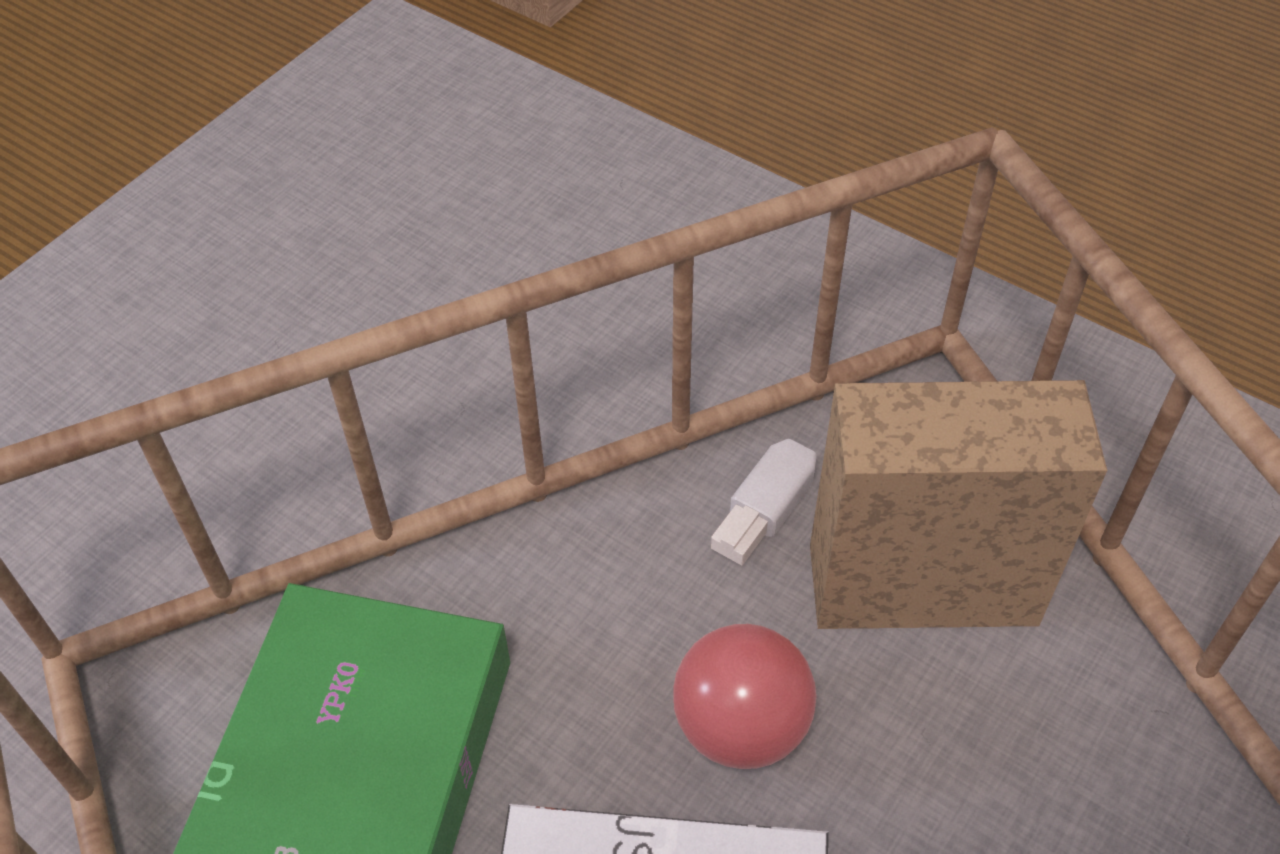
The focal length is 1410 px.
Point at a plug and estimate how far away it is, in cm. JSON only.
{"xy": [765, 499], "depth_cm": 44.4}
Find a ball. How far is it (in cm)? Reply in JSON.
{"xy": [744, 696], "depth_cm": 37.5}
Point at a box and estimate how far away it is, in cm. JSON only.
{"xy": [951, 502], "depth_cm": 37.4}
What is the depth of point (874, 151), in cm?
184.7
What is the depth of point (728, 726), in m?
0.376
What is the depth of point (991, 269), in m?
1.719
